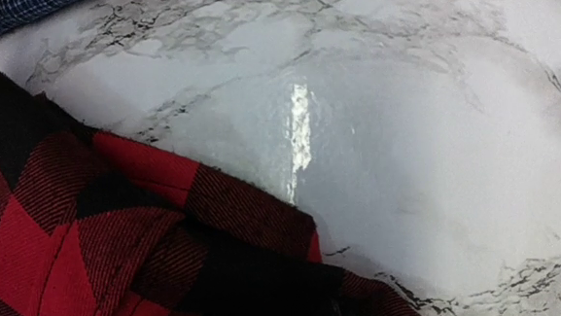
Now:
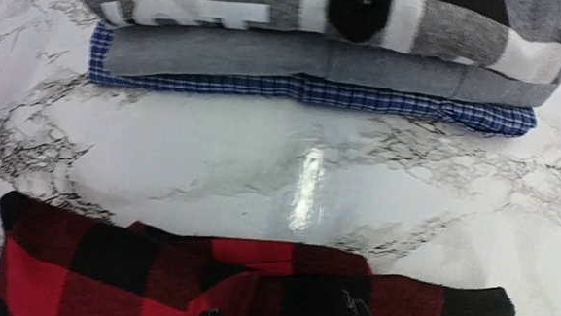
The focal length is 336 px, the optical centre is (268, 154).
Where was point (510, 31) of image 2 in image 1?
out of view
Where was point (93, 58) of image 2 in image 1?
out of view
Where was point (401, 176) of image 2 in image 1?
[120, 60]
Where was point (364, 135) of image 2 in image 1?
[83, 29]
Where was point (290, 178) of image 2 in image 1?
hidden
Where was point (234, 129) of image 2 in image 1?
out of view
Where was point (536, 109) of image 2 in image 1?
out of view
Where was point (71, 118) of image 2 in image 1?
out of view
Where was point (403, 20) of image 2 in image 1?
out of view
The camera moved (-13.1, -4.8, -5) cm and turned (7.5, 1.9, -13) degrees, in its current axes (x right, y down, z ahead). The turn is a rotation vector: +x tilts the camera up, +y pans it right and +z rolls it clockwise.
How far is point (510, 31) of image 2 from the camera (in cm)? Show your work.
In image 1: out of view, so can't triangulate
Estimated depth ≈ 10.3 cm
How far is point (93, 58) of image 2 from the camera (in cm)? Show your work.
In image 1: out of view, so can't triangulate
Estimated depth ≈ 19.4 cm
